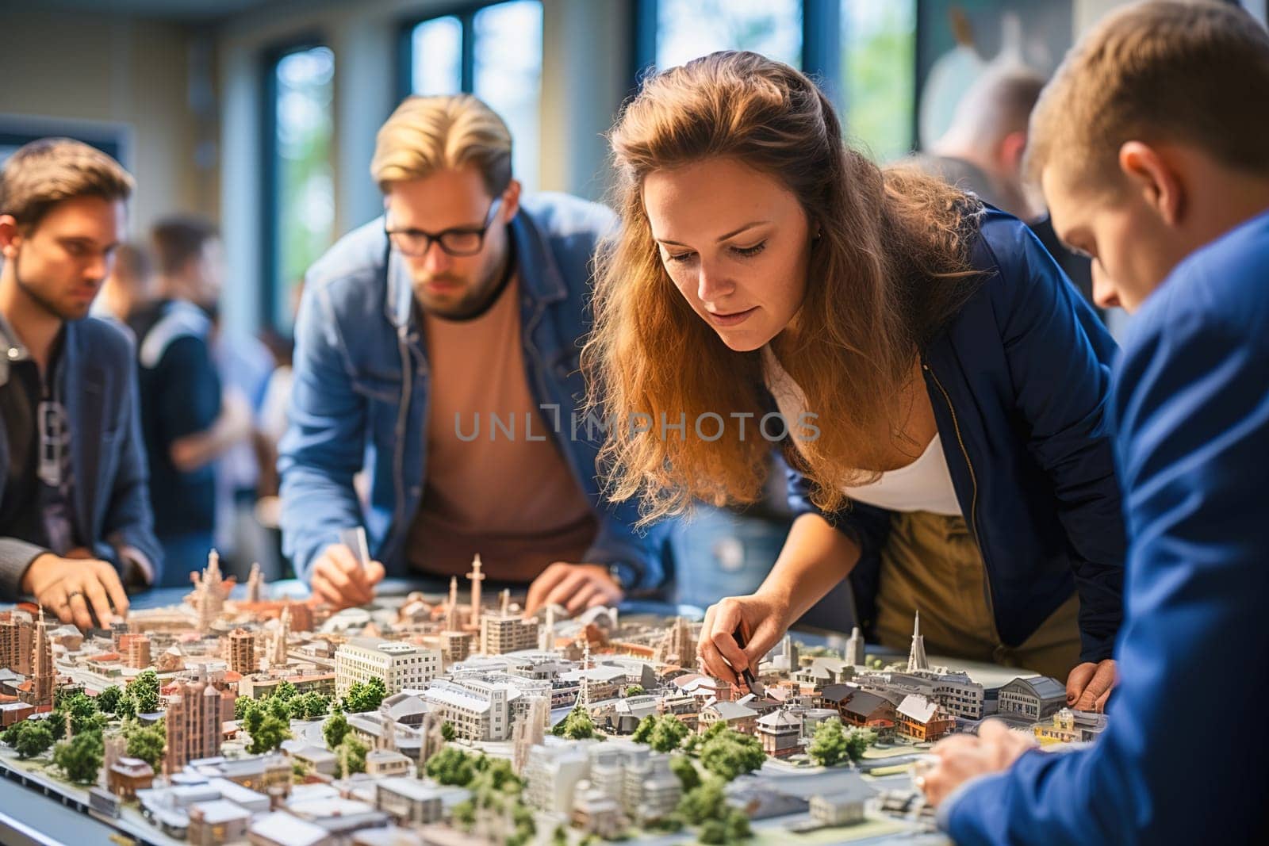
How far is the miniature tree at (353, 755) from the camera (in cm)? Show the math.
Opposite edges: (349, 732), (349, 776)
Real size ≈ 6.0 cm
Apparent size = 776 - 732 = 44 px
Focal length ≈ 1390 px
Depth = focal length * real size / apparent size = 1390 * 6.0 / 44 = 189.5 cm
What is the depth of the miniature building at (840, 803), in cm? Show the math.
Opposite edges: (810, 796), (869, 796)
Real size ≈ 7.2 cm
Apparent size = 869 - 810 = 59 px
Depth = focal length * real size / apparent size = 1390 * 7.2 / 59 = 169.6 cm
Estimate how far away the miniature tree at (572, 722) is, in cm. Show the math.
Opposite edges: (551, 728), (595, 728)
Real size ≈ 6.6 cm
Apparent size = 595 - 551 = 44 px
Depth = focal length * real size / apparent size = 1390 * 6.6 / 44 = 208.5 cm
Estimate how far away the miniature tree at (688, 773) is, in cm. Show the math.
Opposite edges: (674, 754), (693, 788)
Real size ≈ 5.0 cm
Apparent size = sqrt((693 - 674)^2 + (788 - 754)^2) = 39 px
Depth = focal length * real size / apparent size = 1390 * 5.0 / 39 = 178.2 cm
